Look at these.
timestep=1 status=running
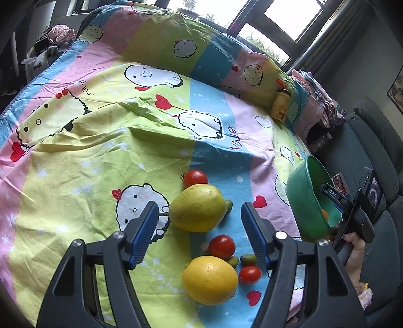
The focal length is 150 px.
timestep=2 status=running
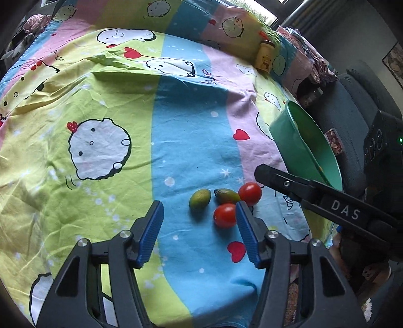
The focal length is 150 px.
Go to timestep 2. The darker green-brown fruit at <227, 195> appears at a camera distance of 159 mm.
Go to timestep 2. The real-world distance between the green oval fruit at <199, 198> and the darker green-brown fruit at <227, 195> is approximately 32 mm.
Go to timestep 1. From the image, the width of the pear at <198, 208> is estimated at 57 mm.
